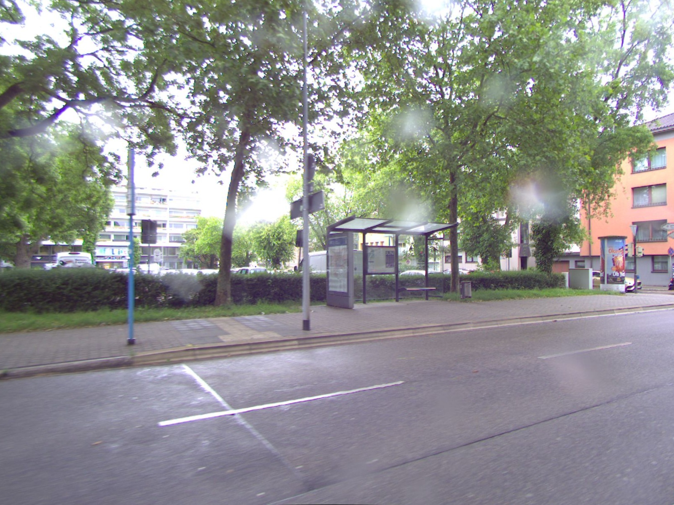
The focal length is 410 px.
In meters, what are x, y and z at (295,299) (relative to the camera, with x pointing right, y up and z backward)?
(-1.46, -1.59, -14.46)

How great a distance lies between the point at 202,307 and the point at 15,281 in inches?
192

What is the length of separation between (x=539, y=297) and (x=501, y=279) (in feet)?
18.2

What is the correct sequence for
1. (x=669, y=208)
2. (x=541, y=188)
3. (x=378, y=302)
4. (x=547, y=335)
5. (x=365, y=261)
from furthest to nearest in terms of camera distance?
(x=669, y=208), (x=541, y=188), (x=365, y=261), (x=378, y=302), (x=547, y=335)

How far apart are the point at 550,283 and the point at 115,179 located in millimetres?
25292

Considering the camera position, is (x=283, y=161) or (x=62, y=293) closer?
(x=62, y=293)

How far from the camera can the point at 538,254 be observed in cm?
2380

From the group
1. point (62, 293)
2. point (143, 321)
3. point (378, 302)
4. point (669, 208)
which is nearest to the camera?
point (143, 321)

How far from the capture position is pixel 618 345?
7752mm

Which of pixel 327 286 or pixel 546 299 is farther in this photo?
pixel 546 299

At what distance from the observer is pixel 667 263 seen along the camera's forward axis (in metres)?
32.7

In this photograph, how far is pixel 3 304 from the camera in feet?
35.2

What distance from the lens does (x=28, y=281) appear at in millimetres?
11075

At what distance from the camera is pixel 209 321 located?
9.52m

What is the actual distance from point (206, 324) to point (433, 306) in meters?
7.07

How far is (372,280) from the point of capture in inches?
706

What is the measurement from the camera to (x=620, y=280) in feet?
92.0

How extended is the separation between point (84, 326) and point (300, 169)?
5754mm

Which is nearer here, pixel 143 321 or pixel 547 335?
pixel 547 335

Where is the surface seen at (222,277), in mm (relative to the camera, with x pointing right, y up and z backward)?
(-3582, -757, -12898)

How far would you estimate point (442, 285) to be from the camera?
64.7ft

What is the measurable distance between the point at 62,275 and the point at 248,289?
18.0ft

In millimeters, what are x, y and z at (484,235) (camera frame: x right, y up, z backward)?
(9721, 1114, -27482)
